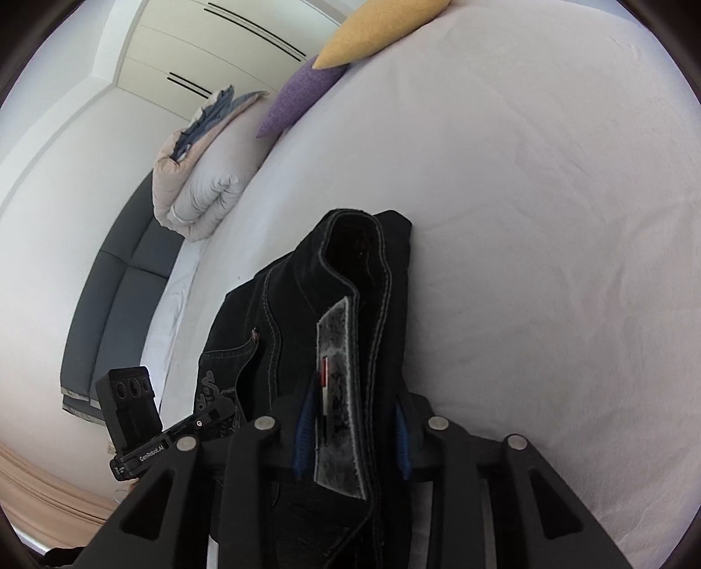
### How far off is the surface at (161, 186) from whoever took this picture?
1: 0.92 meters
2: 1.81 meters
1: 0.92 meters

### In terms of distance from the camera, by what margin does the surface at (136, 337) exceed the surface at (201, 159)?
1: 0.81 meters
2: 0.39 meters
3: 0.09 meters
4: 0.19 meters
2: 0.39 meters

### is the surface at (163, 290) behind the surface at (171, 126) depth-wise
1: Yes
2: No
2: No

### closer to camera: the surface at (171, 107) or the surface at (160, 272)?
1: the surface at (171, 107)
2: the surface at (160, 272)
2: the surface at (160, 272)

